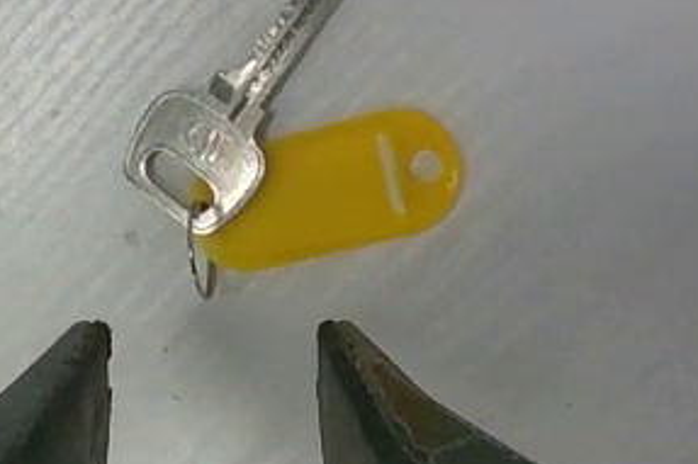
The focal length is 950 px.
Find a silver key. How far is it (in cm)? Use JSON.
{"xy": [207, 129], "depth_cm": 17.0}
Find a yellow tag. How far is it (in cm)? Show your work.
Location: (375, 178)
Edges: (244, 209), (460, 157)
Span in the image = sqrt((460 - 244)^2 + (209 - 157)^2) = 222 px
Real span ≈ 3.9 cm
Distance = focal length * real span / span in the image = 950 * 3.9 / 222 = 16.7 cm
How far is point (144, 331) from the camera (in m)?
0.178
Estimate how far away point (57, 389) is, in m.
0.110
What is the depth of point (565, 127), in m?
0.160
